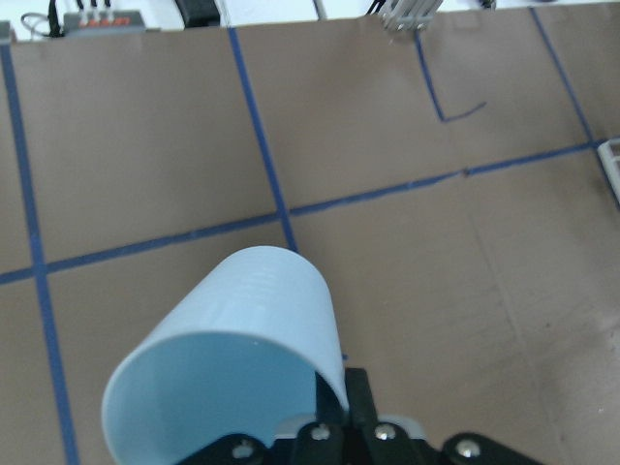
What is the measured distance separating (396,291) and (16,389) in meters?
0.38

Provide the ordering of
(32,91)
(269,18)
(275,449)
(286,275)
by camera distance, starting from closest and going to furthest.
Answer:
(275,449) → (286,275) → (32,91) → (269,18)

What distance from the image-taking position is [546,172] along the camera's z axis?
24.55 inches

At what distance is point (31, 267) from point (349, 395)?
1.260 feet

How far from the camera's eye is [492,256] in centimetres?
55.8

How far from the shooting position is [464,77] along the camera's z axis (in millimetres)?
629

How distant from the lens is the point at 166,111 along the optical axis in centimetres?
49.1

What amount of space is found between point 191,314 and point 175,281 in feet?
1.07

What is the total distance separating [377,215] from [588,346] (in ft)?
1.04

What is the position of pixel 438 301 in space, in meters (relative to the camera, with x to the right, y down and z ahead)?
(0.145, 0.078, 0.519)

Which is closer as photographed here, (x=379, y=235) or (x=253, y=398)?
(x=253, y=398)

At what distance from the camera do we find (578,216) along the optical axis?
2.027ft

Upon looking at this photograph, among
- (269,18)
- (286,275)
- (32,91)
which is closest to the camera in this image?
(286,275)

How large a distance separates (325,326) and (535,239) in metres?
0.52

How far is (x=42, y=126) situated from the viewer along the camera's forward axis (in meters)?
0.45

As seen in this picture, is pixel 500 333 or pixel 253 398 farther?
pixel 500 333

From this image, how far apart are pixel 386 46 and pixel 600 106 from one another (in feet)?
1.20

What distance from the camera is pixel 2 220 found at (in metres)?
0.41

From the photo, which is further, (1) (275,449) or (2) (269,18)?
(2) (269,18)

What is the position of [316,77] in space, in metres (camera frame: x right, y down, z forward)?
(0.005, -0.196, 0.559)

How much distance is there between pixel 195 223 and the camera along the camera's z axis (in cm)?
46.5

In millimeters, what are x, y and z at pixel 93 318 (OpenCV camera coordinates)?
(-202, 77, 414)

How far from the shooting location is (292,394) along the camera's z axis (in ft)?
0.58
